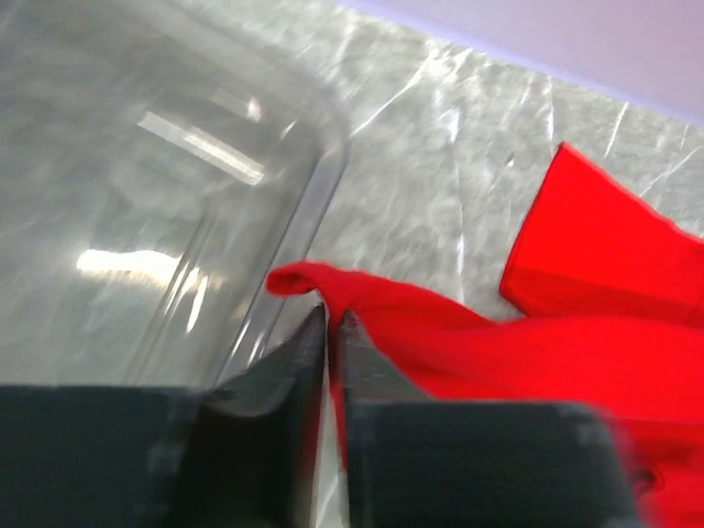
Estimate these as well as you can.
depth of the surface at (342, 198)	0.334 m
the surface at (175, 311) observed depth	0.295 m
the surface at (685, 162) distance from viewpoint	0.437 m
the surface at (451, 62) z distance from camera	0.369 m
